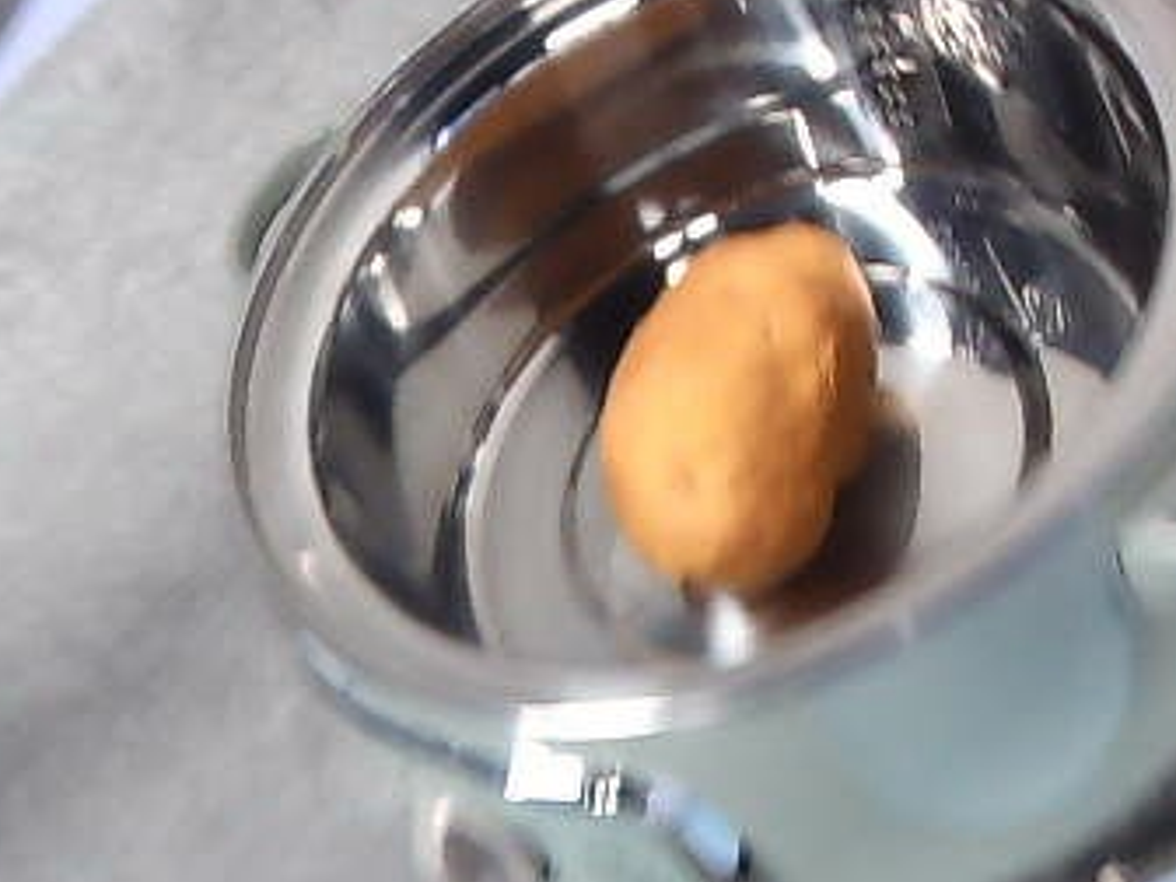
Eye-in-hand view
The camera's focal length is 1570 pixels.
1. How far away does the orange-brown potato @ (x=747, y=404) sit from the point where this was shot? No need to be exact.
Around 37 centimetres
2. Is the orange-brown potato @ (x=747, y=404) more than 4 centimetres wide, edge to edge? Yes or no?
Yes
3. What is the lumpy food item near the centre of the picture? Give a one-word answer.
Potato
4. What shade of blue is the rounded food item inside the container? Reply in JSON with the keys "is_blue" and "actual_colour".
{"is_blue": false, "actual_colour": "orange-brown"}
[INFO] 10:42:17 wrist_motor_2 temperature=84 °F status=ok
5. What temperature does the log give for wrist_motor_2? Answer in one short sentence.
The log gives a temperature of 84 °F for wrist_motor_2.
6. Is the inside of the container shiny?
Yes, the inside of the container is shiny and shows reflections.
